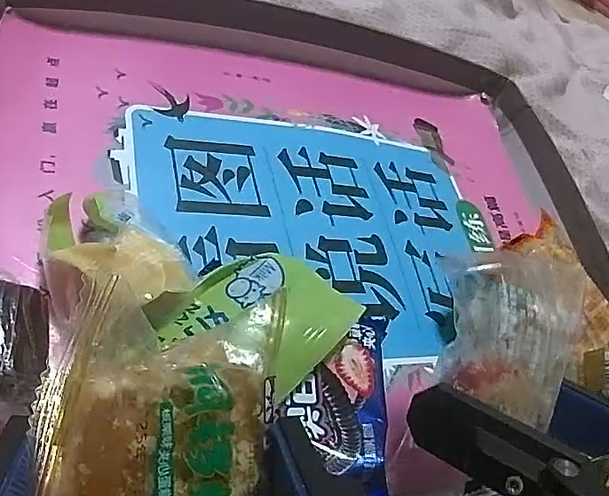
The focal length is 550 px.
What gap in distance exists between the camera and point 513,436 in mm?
126

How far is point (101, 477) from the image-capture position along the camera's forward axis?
96 millimetres

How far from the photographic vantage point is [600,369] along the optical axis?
19.8 cm

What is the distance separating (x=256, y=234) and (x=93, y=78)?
96 millimetres

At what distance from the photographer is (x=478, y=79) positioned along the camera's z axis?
0.32 meters

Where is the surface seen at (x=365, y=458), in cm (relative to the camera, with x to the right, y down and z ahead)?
(1.9, 5.7, 14.4)

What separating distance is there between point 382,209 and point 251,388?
14.2 cm

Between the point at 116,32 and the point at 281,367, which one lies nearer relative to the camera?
the point at 281,367

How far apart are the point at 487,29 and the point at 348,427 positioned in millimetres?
334

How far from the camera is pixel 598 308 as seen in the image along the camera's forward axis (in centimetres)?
23.4

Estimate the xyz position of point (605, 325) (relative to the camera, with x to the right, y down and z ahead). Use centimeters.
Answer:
(14.7, 3.2, 23.2)

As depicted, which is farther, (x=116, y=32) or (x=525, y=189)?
(x=525, y=189)

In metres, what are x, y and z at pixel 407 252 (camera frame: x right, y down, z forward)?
(0.045, 0.002, 0.236)

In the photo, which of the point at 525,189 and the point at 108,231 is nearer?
the point at 108,231

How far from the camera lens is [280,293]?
0.15 m

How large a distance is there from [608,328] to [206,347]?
0.20 m

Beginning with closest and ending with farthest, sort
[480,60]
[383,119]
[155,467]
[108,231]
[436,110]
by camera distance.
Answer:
[155,467] → [108,231] → [383,119] → [436,110] → [480,60]

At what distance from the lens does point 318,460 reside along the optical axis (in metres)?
0.10

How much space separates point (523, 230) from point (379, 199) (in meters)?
0.10

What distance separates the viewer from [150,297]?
0.453ft

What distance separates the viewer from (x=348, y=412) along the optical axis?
0.495 feet

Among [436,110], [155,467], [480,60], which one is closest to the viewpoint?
[155,467]

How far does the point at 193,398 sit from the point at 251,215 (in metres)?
0.11
